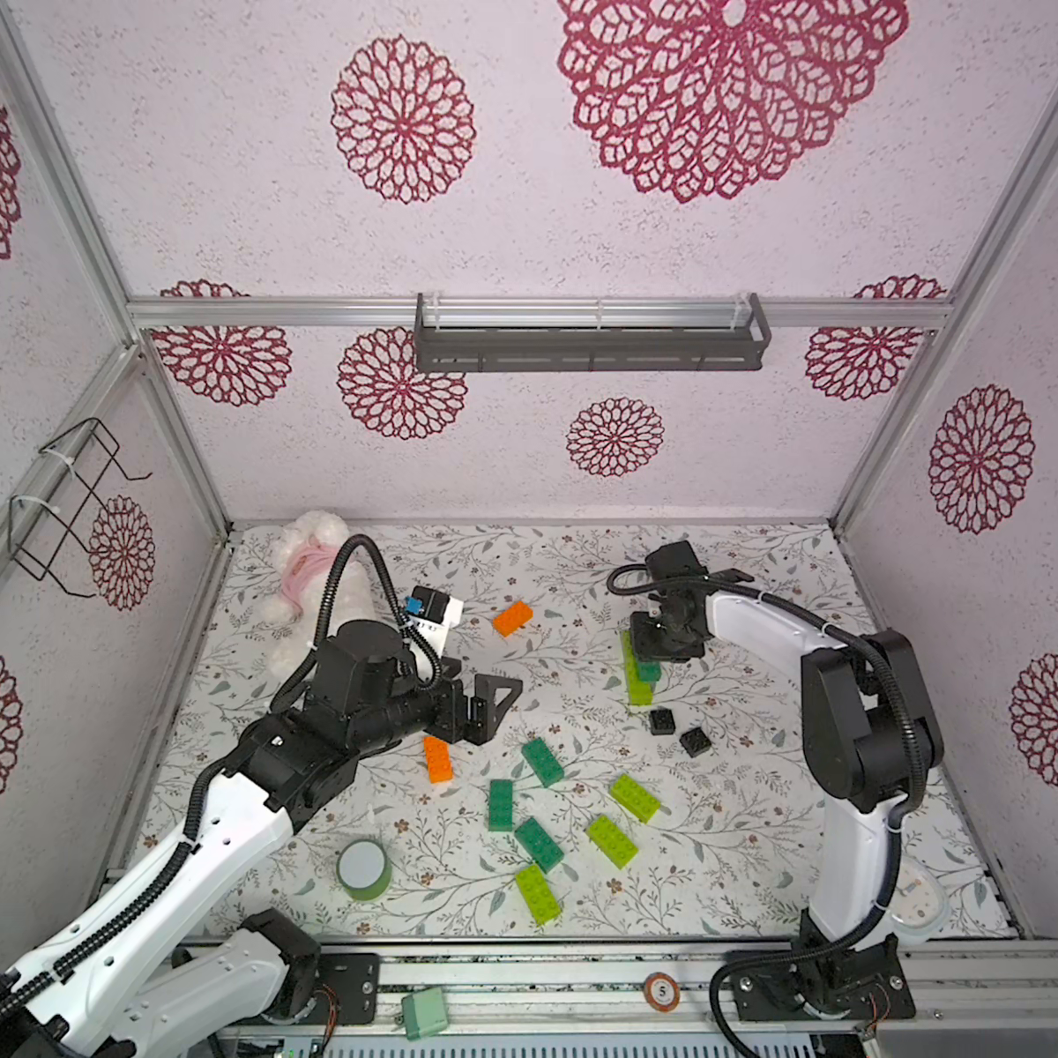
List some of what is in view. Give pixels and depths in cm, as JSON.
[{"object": "lime lego brick", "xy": [615, 843], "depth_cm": 84.8}, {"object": "black wire basket", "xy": [34, 532], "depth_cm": 73.7}, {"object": "green connector block", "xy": [427, 1004], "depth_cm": 73.2}, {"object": "black small lego", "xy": [696, 742], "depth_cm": 93.5}, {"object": "green tape roll", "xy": [363, 866], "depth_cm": 78.9}, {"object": "lime lego brick", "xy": [629, 794], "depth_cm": 89.0}]
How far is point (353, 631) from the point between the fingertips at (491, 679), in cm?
21.1
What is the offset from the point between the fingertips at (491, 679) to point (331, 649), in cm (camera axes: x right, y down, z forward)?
-12.7, -5.2, -19.3
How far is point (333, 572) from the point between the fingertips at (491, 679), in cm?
25.5
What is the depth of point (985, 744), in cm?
92.4
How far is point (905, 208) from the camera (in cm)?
85.7
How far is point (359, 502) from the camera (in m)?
1.240
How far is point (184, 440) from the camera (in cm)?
109.9
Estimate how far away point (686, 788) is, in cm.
91.4
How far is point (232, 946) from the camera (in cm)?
62.2
